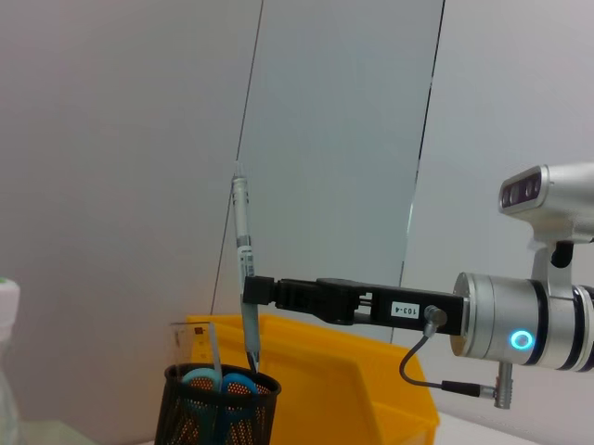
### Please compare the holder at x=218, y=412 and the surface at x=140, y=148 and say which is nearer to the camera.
holder at x=218, y=412

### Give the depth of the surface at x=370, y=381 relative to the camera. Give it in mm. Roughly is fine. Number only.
581

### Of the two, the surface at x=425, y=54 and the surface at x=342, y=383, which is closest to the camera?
surface at x=342, y=383

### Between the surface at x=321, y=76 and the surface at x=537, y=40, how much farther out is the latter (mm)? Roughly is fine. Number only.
140

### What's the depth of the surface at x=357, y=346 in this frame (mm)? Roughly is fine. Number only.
591

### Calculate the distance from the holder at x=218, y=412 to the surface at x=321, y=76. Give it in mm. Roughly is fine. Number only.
460

